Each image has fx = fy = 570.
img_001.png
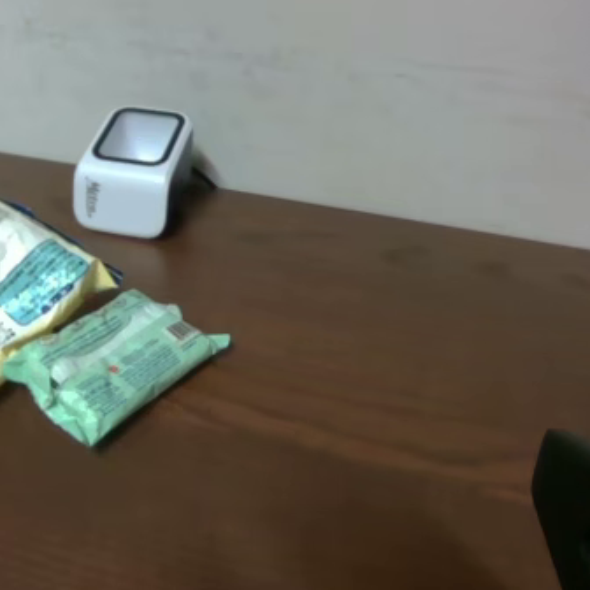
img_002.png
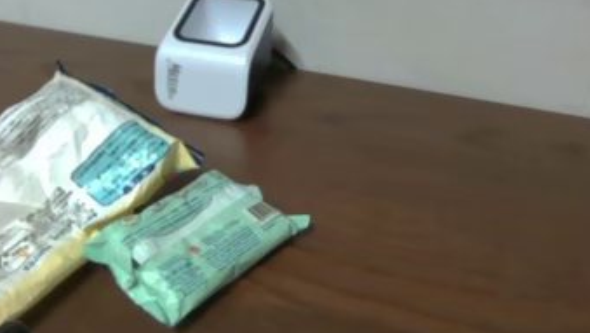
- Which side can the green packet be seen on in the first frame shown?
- Left
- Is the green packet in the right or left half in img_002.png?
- Left
